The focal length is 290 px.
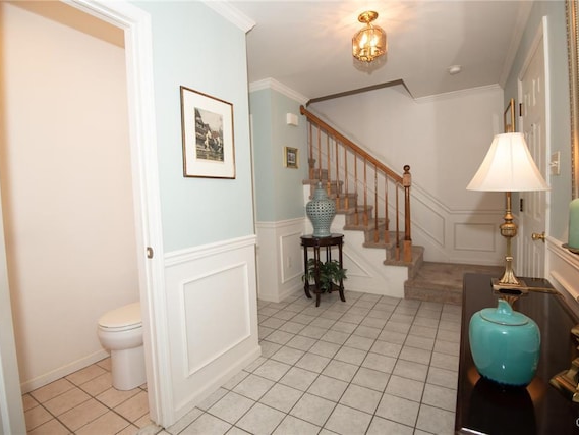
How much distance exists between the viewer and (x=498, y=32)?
2.42 meters

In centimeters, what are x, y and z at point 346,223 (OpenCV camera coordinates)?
(72, 8, 369)

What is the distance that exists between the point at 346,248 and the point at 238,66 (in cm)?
244

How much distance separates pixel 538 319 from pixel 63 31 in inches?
126

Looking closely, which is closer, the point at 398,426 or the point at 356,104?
the point at 398,426

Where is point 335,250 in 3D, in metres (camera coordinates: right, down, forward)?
(0.58, 0.42, 3.70)

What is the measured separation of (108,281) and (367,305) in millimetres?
2491

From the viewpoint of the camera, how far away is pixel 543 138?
5.83 ft

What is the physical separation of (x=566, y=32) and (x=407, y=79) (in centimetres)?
229

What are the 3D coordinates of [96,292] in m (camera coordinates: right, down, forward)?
(-1.49, 0.58, 2.22)

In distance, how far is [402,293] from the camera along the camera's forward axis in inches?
131

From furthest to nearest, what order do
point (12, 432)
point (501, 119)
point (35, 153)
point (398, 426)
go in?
point (501, 119), point (35, 153), point (398, 426), point (12, 432)

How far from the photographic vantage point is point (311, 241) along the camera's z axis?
3.24 metres

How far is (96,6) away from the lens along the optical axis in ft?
4.16

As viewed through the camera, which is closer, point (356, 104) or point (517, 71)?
point (517, 71)

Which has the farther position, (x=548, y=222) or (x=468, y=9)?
(x=468, y=9)

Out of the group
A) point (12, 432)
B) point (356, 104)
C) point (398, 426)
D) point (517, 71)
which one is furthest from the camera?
point (356, 104)

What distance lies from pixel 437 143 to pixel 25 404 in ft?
16.0

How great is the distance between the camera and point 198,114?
175 cm

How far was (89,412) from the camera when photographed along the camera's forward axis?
1662mm

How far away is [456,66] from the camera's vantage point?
3097 millimetres

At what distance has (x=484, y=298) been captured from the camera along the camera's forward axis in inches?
52.2

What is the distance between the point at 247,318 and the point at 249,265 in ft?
1.28
